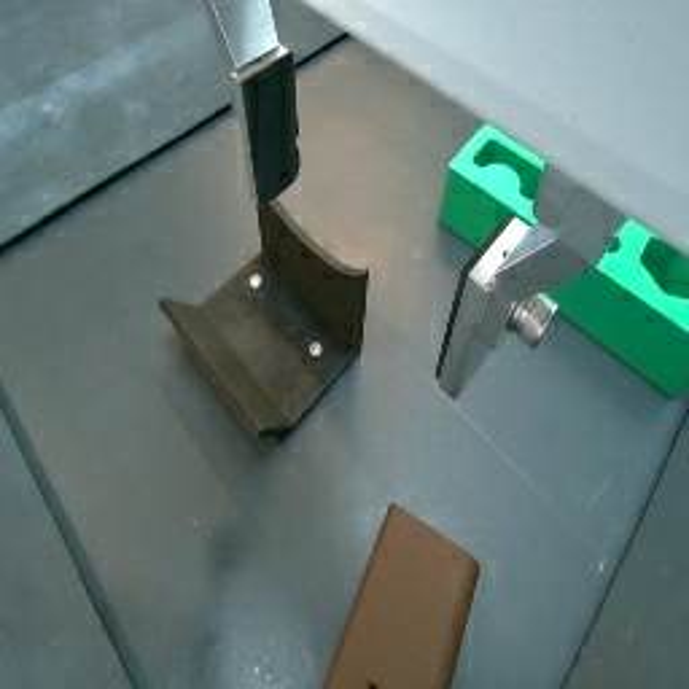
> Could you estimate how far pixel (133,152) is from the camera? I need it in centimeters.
43.8 cm
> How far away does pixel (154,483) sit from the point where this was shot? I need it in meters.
0.296 m
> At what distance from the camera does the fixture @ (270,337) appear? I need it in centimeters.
34.3 cm
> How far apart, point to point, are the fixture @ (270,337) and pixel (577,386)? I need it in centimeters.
25.0 cm
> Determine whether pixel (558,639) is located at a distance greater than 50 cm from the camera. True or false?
false
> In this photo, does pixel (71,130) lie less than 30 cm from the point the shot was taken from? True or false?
false
